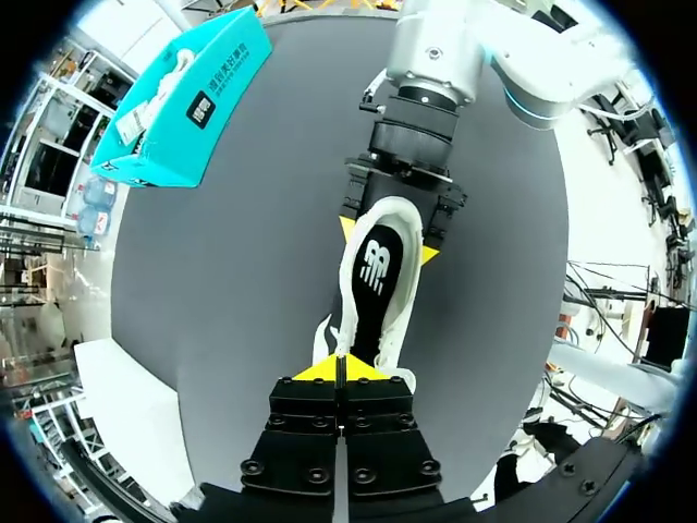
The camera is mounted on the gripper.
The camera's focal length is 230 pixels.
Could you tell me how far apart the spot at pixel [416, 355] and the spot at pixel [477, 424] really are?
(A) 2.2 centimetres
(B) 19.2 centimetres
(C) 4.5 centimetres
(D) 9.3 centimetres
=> B
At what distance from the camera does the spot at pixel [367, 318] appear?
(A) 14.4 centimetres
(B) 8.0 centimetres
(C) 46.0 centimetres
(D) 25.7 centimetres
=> D
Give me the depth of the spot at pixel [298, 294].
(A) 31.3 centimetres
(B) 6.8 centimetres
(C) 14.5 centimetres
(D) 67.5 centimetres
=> A
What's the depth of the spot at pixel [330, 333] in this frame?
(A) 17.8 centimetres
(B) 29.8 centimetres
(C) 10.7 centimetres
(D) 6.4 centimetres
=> B
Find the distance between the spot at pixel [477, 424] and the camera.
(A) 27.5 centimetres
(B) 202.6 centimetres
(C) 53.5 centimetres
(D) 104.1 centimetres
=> A
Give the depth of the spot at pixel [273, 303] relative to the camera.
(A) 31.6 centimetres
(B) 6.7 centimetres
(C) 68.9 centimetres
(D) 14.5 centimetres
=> A
